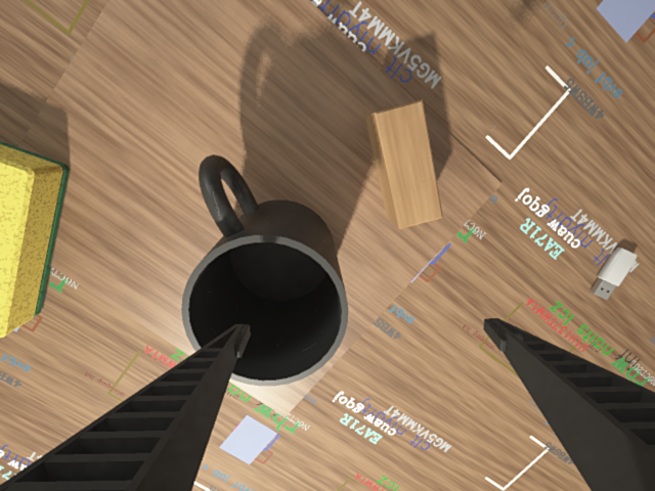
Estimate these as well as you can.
What's the depth of the block at (404, 164) in this frame? Round it.
Answer:
21 cm
depth of the mug at (266, 282)
Round it.
Answer:
26 cm
How far off is the plug at (613, 272) from the mug at (266, 282)? Round it.
Answer:
24 cm
Can you estimate how far the block at (404, 164) is from point (107, 310)? Round it.
Answer:
22 cm
